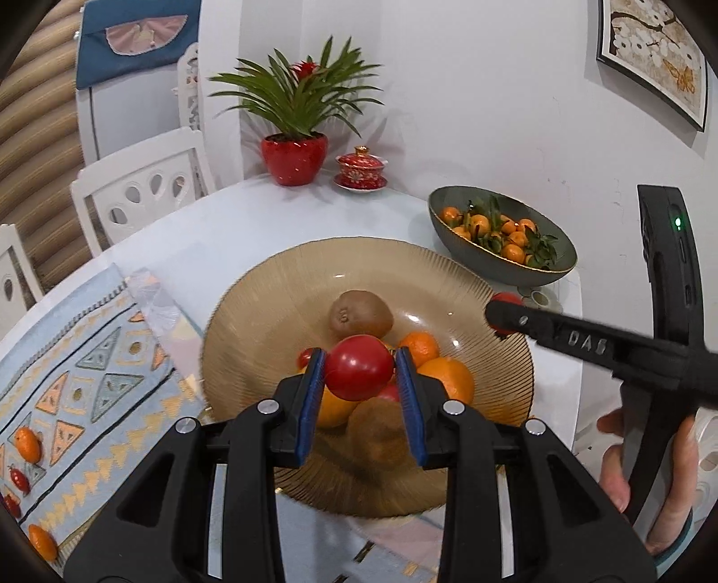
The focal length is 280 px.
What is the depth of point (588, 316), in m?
0.473
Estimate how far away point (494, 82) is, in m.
0.363
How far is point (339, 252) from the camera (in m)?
0.302
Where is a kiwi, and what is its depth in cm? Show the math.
Position in the image: (357, 310)
Opposite edges: (329, 314), (391, 313)
Size in pixels = sqrt((391 - 329)^2 + (314 - 313)^2) = 62 px
Physical size ≈ 5.8 cm
Depth = focal length * physical size / size in pixels = 280 * 5.8 / 62 = 26.2 cm
